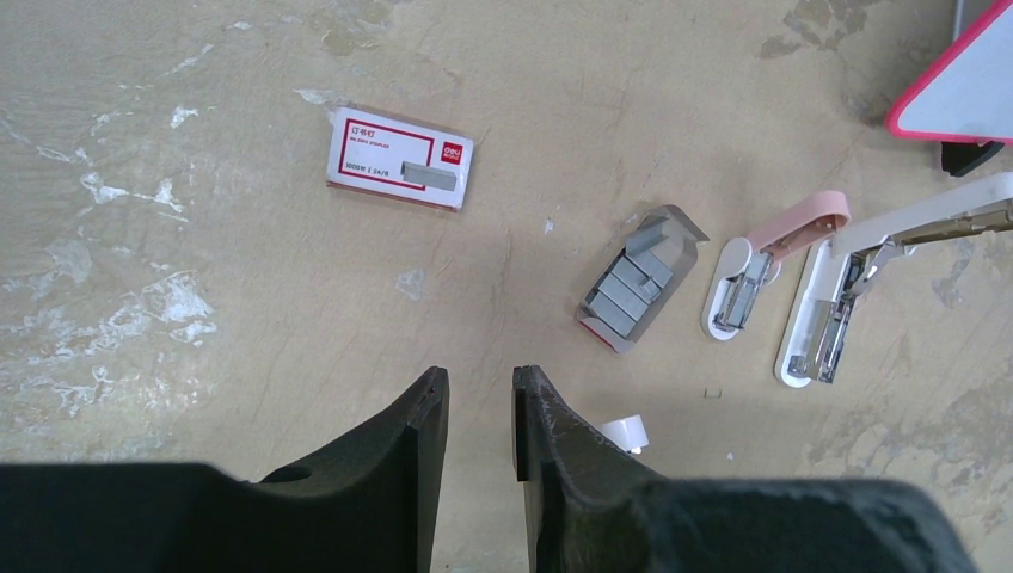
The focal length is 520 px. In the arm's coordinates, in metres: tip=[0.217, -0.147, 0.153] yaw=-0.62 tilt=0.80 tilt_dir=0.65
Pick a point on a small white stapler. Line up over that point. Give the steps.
Small white stapler: pixel (969, 211)
Going straight down, the gripper lands at: (423, 318)
Error right in the picture: about 0.276 m
Error up in the picture: about 0.059 m
Picture right, in the arm's axes = (cos(yaw), sin(yaw)) = (cos(-0.62), sin(-0.62)) = (0.814, -0.581)
Picture up, in the arm's axes = (-sin(yaw), cos(yaw)) = (0.581, 0.814)
Move = error right * picture right + error up * picture up = 0.276 * (0.814, -0.581) + 0.059 * (0.581, 0.814) = (0.259, -0.112) m
Goal = tip + move = (0.217, -0.147) + (0.259, -0.112) = (0.476, -0.259) m
Length of the move = sqrt(0.259^2 + (-0.112)^2) = 0.282 m
Lined up already (within 0.02 m)? 0.282 >= 0.02, so no
